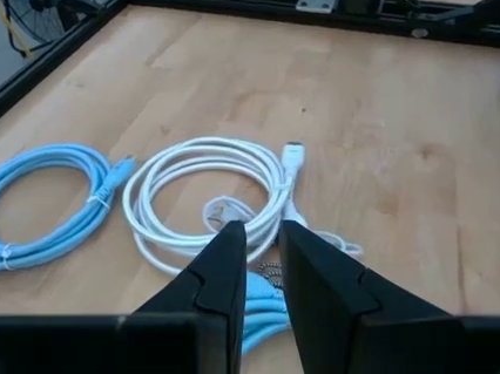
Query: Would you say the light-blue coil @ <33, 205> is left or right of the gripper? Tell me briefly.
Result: Looks like left.
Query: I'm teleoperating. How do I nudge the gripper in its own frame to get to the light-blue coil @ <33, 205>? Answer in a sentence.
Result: Go 18.8 cm to the left, 9.9 cm down and 22.2 cm forward.
